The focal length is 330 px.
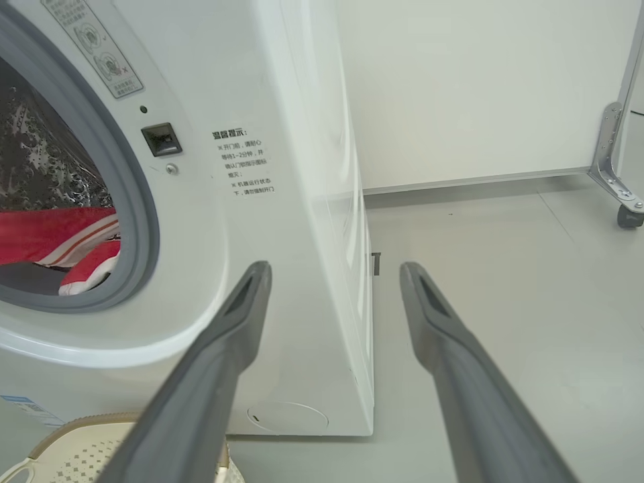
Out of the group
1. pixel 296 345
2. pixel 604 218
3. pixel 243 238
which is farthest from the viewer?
pixel 604 218

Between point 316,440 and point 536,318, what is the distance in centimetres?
42.1

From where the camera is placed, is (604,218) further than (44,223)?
Yes

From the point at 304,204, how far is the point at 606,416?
1.706 ft

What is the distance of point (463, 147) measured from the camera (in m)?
0.78

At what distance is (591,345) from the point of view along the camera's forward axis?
0.51 metres

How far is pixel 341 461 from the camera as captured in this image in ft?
1.46

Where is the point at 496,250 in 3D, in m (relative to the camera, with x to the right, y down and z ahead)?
(0.378, 0.020, 0.717)

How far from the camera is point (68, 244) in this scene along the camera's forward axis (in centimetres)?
34.7

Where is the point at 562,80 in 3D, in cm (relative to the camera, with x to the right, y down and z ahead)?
(49.3, -33.1, 65.9)

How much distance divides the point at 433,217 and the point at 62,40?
797mm

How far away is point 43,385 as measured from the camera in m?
0.42

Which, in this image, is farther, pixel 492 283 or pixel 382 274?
pixel 382 274

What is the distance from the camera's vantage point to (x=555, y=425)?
43.3 cm

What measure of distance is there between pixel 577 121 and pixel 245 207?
821mm

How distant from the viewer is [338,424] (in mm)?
423

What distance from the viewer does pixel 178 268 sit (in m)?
0.29

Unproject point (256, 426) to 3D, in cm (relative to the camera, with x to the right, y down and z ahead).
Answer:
(-8.9, 25.2, 44.5)

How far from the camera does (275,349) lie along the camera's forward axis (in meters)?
0.32

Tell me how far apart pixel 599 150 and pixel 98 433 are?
3.582 ft

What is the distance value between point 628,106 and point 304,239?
85.2cm

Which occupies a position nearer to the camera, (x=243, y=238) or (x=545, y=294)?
(x=243, y=238)

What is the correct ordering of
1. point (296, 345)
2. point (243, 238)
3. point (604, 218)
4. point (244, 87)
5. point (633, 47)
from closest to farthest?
point (244, 87) < point (243, 238) < point (296, 345) < point (633, 47) < point (604, 218)
